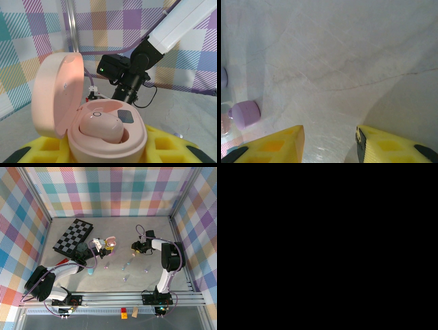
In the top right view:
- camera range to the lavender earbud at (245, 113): 185 mm.
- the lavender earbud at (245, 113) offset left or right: Left by 118 mm.
